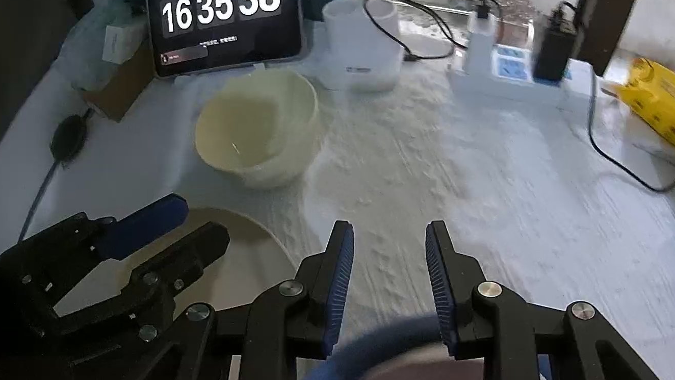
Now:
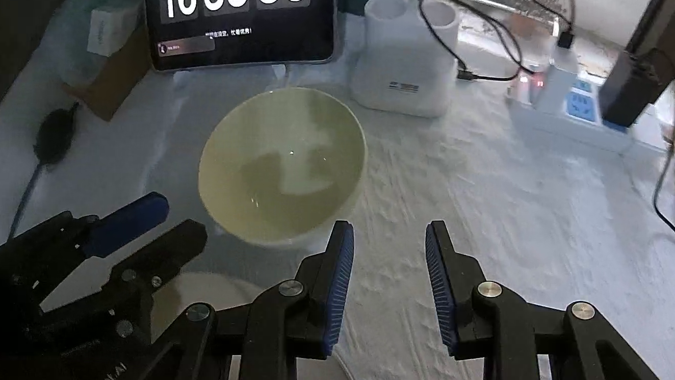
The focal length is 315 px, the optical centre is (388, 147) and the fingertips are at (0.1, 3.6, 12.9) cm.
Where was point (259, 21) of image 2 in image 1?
[242, 30]
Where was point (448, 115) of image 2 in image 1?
[396, 88]
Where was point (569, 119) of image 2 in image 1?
[500, 79]
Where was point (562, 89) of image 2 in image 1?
[485, 51]
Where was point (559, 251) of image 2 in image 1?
[497, 186]
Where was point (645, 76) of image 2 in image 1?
[560, 30]
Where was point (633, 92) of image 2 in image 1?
[553, 47]
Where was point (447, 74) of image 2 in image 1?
[395, 58]
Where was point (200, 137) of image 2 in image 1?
[196, 128]
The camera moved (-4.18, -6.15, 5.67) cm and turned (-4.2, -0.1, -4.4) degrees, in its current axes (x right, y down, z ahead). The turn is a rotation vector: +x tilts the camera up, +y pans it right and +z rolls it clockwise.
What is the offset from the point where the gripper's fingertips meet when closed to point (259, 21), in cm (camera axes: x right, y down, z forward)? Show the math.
Same point in image 1: (242, 30)
Lens distortion: too large to triangulate
Depth ≈ 28.8 cm
Right of the camera ≈ -13.4 cm
Down from the camera ≈ -13.0 cm
Offset = (right, down, depth) − fingertips = (-13.4, -13.0, 28.8) − (0.1, 3.6, 12.9) = (-13.5, -16.6, 15.9) cm
Between the fingers? no
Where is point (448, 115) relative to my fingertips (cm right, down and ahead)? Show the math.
Same point in image 1: (396, 88)
Lens distortion: small
Corrected for the turn = (396, 88) rotated by (4.2, 0.1, 4.4) degrees = (402, 65)
Disparity in y = 65 − 115 = -50 px
Pixels from centre = 65 − 147 = -82 px
Depth = (focal length × move down − pixels from centre × move ahead) ÷ disparity = (315 × (-6.15) − (-82) × 5.67) ÷ (-50) = (-1937.25 − (-464.94)) ÷ (-50) = -1472.31 ÷ (-50) = 29.4 cm
Right of the camera = (x − centre x) × depth ÷ focal length = (448 − 388) × 29.4 ÷ 315 = 5.6 cm
Down from the camera = (y − centre y) × depth ÷ focal length = (115 − 147) × 29.4 ÷ 315 = -3.0 cm
Offset = (right, down, depth) − fingertips = (5.6, -3.0, 29.4) − (0.1, 3.6, 12.9) = (5.5, -6.6, 16.5) cm
Between the fingers? no
